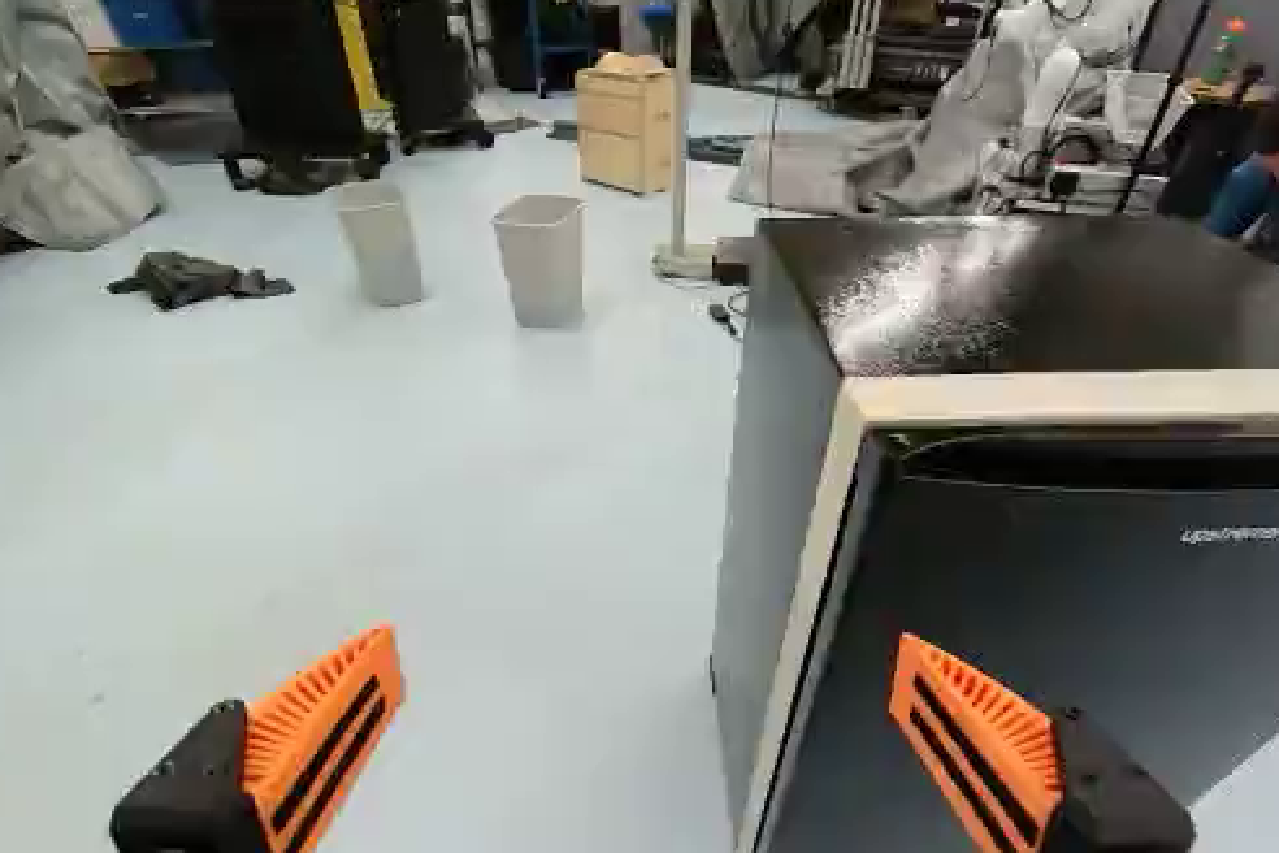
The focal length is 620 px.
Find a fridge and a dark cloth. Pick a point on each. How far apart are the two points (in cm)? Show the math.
Fridge: pixel (1095, 667), depth ≈ 46.1 cm
Dark cloth: pixel (193, 279), depth ≈ 234.1 cm
Offset across the image ≈ 229.7 cm
Depth offset = 234.1 - 46.1 = 188.0 cm
Straight-line distance = √(offset across the image² + depth offset²) = √(229.7² + 188.0²) = 296.8 cm
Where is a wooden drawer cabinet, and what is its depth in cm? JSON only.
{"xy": [625, 120], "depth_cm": 318.3}
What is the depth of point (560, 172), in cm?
391.2
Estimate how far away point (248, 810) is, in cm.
11.3
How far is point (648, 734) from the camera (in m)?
1.011
